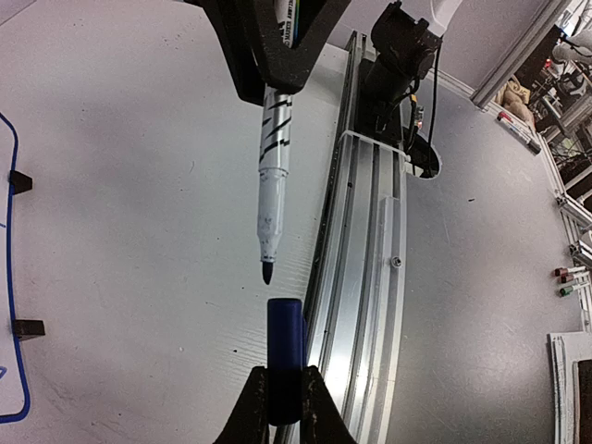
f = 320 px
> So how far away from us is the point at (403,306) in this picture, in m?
0.297 m
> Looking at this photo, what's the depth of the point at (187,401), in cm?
21.5 cm
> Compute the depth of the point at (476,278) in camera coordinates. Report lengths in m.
0.341 m
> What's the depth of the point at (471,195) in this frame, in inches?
16.3 in
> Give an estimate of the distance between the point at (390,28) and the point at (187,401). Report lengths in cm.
47.0 cm
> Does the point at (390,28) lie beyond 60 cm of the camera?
No
